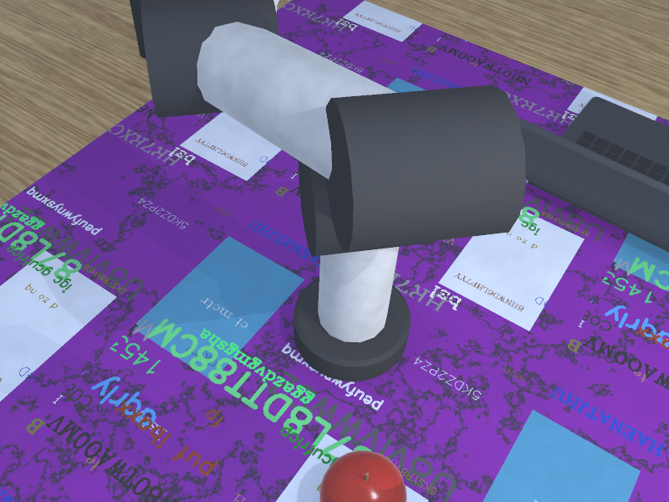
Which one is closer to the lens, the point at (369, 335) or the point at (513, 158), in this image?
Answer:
the point at (513, 158)
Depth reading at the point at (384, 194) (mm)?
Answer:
approx. 365 millimetres
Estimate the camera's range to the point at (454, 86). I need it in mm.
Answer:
approx. 988 millimetres
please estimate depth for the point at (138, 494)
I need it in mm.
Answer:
approx. 599 millimetres
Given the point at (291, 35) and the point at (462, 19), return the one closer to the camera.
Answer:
the point at (291, 35)
